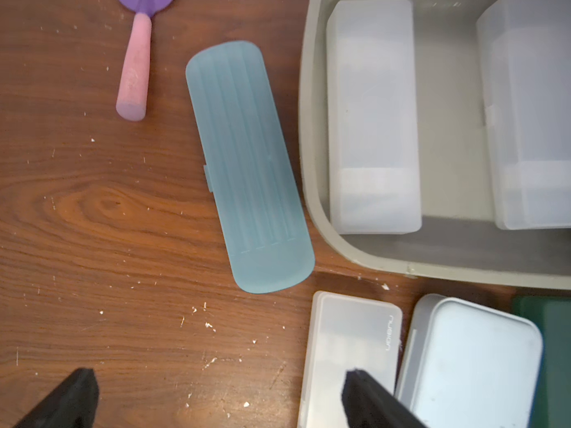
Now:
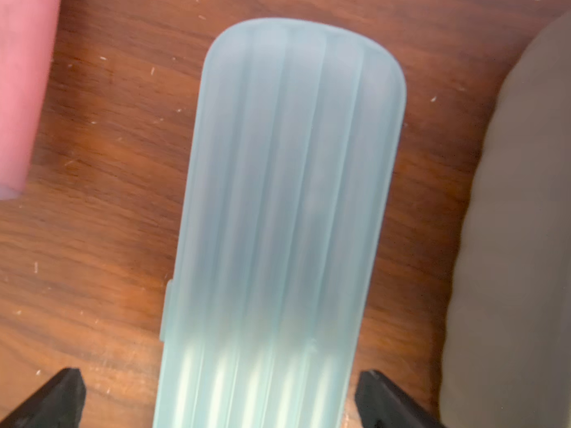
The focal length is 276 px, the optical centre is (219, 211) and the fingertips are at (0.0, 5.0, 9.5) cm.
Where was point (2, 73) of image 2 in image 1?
[139, 70]
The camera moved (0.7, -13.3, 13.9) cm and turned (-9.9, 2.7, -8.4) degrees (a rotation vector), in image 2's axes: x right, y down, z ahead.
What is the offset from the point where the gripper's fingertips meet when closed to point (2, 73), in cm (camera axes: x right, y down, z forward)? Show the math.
Match in image 1: (139, 70)
Lens distortion: small
With the camera's turn undone = (139, 70) rotated by (9.9, -2.7, 8.4) degrees = (142, -12)
Disparity in x = 142 - 2 = 140 px
Pixels from centre = 142 - 219 = -77 px
Depth = (focal length * move right - pixels from centre * move ahead) / disparity = (276 * 0.7 - (-77) * 13.9) / 140 = (193.2 - (-1070.3)) / 140 = 1263.5 / 140 = 9.0 cm
Right of the camera ≈ -7.1 cm
Down from the camera ≈ -4.3 cm
Offset = (right, down, depth) - fingertips = (-7.1, -4.3, 9.0) - (0.0, 5.0, 9.5) = (-7.1, -9.3, -0.5) cm
Would closing now pinch that exact spot? no
